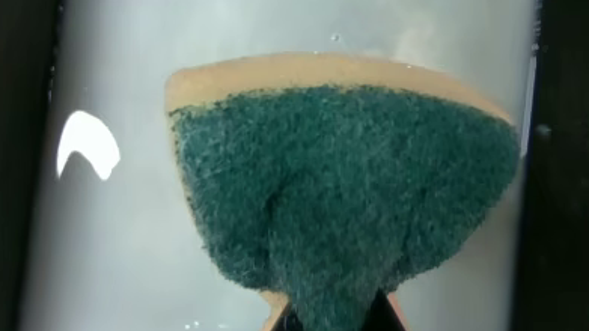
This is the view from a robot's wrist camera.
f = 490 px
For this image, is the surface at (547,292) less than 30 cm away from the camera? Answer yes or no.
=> yes
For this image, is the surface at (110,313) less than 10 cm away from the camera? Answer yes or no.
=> no
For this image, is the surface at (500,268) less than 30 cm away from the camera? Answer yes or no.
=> yes
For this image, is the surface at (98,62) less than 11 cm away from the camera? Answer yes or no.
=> no
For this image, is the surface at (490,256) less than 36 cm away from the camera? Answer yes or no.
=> yes
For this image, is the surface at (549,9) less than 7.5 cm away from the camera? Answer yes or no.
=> no
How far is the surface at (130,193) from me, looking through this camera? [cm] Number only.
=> 17.4
